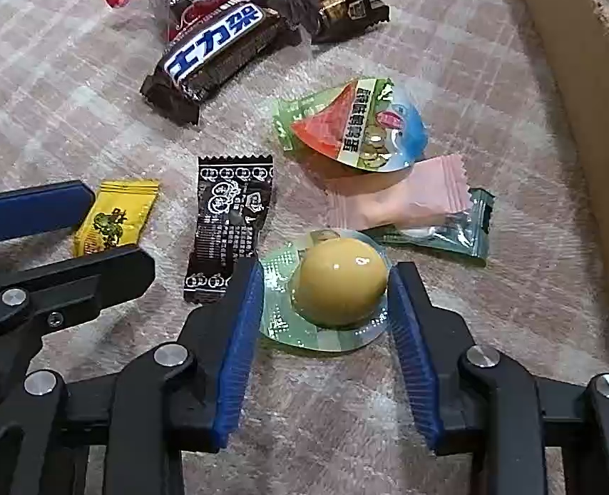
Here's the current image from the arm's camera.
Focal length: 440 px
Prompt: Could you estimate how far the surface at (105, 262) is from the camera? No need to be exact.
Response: 0.12 meters from the camera.

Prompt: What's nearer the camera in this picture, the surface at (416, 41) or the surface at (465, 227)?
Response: The surface at (465, 227), by the look of it.

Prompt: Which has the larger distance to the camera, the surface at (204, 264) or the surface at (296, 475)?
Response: It would be the surface at (204, 264).

